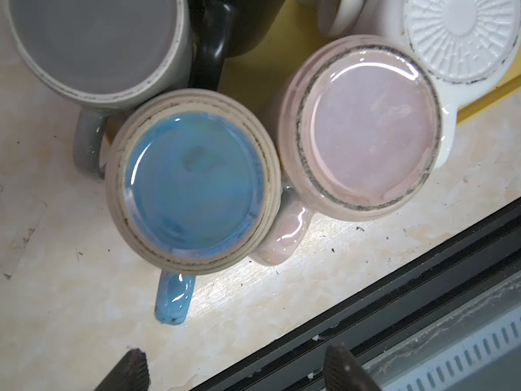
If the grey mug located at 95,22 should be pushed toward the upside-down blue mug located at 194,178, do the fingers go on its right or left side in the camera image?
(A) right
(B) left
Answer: B
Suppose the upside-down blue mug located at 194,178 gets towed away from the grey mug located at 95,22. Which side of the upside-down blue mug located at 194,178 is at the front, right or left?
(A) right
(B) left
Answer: A
